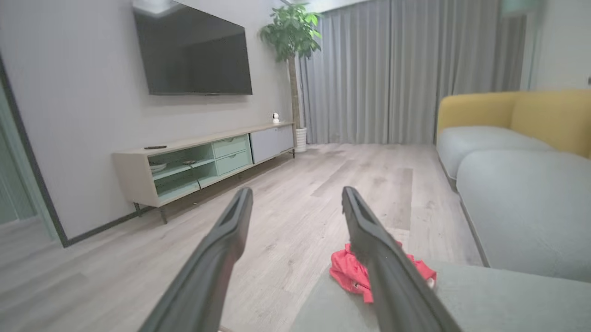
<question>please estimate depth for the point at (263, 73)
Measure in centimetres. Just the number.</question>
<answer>301.2</answer>
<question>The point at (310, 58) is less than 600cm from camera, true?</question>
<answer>Yes</answer>
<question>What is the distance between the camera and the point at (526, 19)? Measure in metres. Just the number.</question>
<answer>2.482</answer>
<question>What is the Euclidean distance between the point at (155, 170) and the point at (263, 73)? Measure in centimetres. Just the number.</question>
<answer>204.0</answer>
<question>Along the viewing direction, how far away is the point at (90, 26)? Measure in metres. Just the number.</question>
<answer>1.394</answer>
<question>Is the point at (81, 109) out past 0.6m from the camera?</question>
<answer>Yes</answer>
